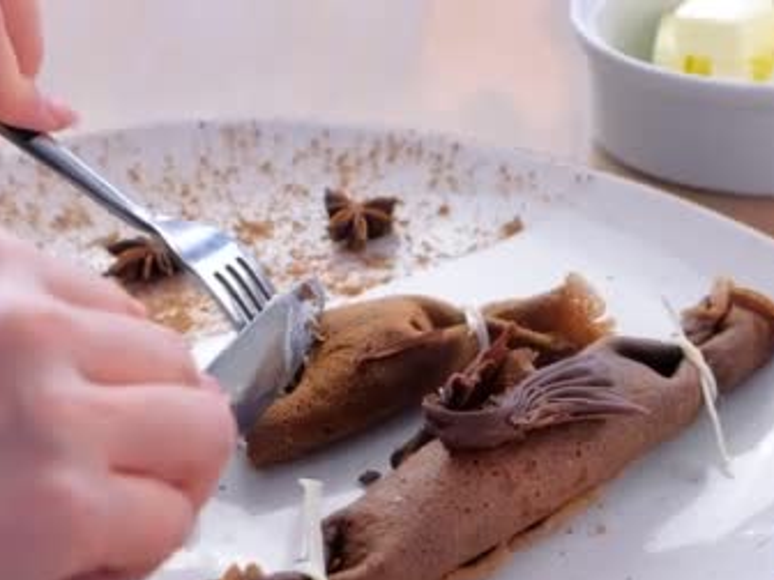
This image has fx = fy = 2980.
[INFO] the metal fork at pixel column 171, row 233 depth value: 83 cm
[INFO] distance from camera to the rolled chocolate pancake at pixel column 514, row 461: 70 cm
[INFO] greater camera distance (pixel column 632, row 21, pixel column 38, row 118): Pixel column 632, row 21
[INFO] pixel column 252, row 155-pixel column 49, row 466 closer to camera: Pixel column 49, row 466
